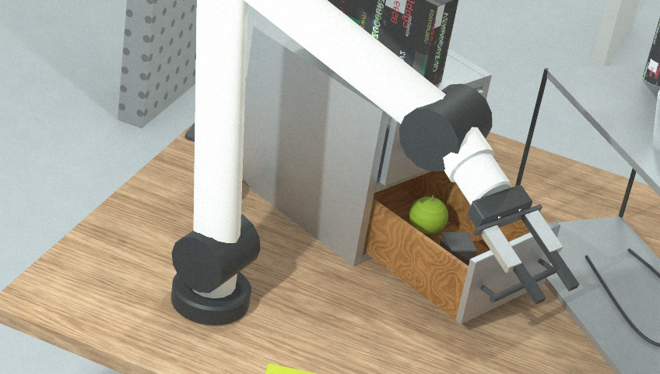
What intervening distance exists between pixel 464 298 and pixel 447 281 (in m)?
0.04

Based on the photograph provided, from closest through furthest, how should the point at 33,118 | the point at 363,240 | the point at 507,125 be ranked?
the point at 363,240 → the point at 33,118 → the point at 507,125

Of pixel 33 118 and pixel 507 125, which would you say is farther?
pixel 507 125

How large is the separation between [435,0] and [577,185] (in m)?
0.62

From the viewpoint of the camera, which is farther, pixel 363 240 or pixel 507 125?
pixel 507 125

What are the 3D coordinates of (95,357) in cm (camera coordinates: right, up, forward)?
(-34.4, -24.9, 218.3)

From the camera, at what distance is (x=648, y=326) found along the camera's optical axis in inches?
94.23

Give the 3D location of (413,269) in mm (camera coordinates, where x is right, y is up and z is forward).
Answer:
(133, -130, 2368)

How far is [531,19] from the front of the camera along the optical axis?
5.21 metres

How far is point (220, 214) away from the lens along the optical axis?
217.9cm

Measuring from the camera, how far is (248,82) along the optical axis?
8.236 ft

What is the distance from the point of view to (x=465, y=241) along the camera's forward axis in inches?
95.97

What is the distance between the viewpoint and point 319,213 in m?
2.46

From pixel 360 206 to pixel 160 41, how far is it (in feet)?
6.18

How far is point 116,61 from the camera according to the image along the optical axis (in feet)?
14.87

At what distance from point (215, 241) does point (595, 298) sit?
2.163 ft

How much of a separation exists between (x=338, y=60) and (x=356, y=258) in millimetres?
507

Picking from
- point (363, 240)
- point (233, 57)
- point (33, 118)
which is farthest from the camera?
point (33, 118)

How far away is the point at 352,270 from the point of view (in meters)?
2.43

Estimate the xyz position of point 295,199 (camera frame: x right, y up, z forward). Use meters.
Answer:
(-0.058, -0.020, 2.503)

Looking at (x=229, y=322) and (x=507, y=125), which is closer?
(x=229, y=322)

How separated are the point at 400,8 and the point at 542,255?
456 millimetres

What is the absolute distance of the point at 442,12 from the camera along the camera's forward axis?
2.29 metres
